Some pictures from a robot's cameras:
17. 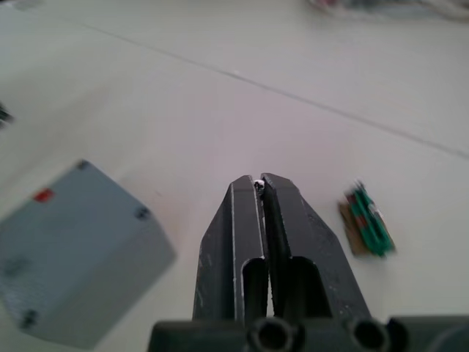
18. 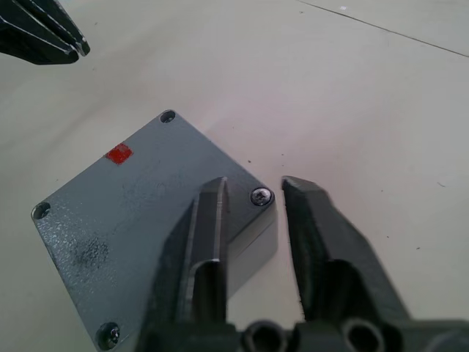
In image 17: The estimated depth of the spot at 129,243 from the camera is 15 centimeters.
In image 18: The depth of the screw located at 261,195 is 10 centimeters.
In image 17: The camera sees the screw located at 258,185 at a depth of 8 centimeters.
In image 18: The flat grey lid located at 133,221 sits 11 centimeters from the camera.
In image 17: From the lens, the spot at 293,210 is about 7 centimeters away.
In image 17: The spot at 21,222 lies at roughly 15 centimeters from the camera.
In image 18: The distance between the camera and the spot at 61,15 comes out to 11 centimeters.
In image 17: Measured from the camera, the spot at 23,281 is 13 centimeters away.
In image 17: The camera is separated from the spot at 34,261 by 13 centimeters.
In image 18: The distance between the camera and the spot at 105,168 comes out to 13 centimeters.
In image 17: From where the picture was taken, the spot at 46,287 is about 12 centimeters away.
